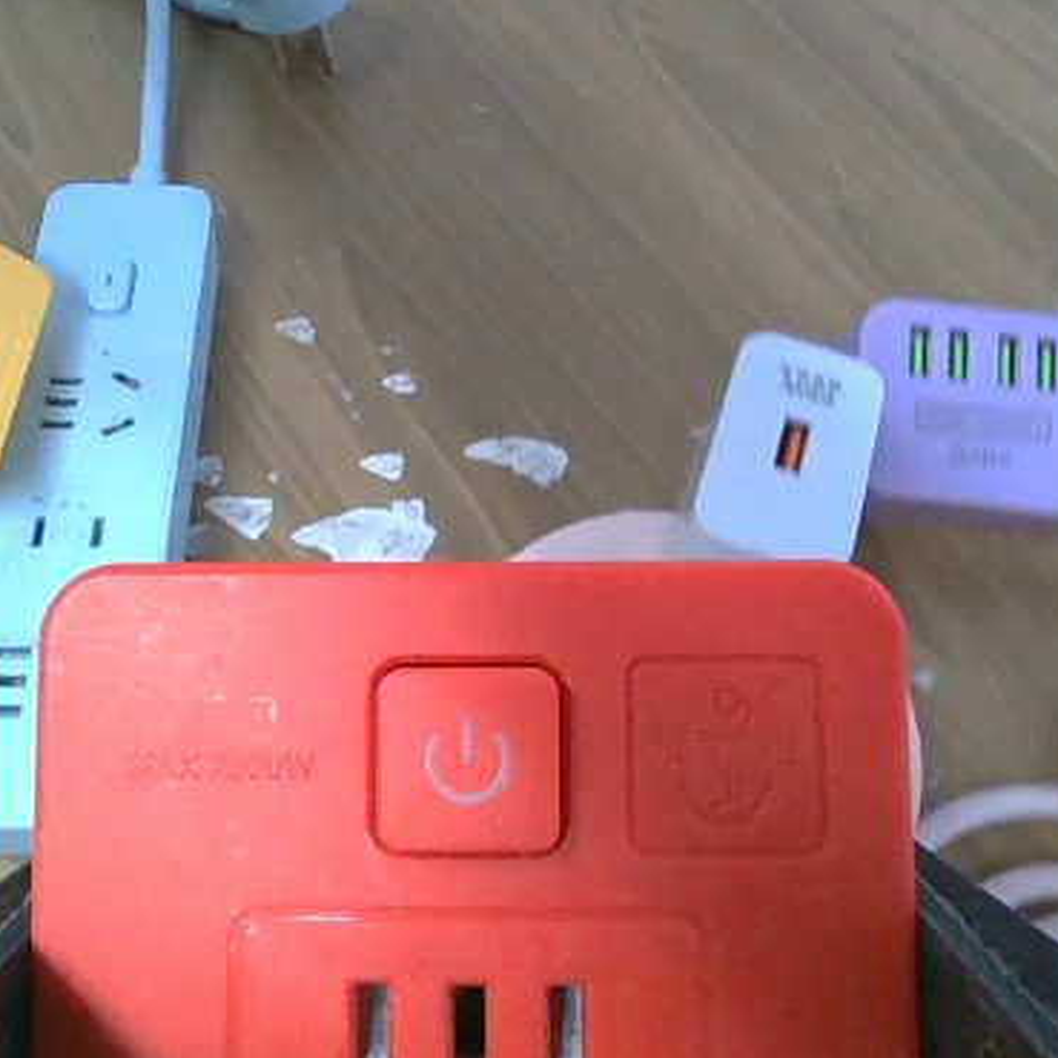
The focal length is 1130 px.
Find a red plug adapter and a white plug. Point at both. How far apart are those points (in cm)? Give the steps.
Red plug adapter: pixel (465, 881), depth ~ 7.3 cm
White plug: pixel (784, 480), depth ~ 20.1 cm
Gap across the image ~ 6.5 cm
Depth gap = 20.1 - 7.3 = 12.8 cm
Distance = sqrt(gap across the image**2 + depth gap**2) = sqrt(6.5**2 + 12.8**2) = 14.4 cm
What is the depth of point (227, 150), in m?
0.35
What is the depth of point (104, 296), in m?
0.28
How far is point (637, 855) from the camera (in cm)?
7.3
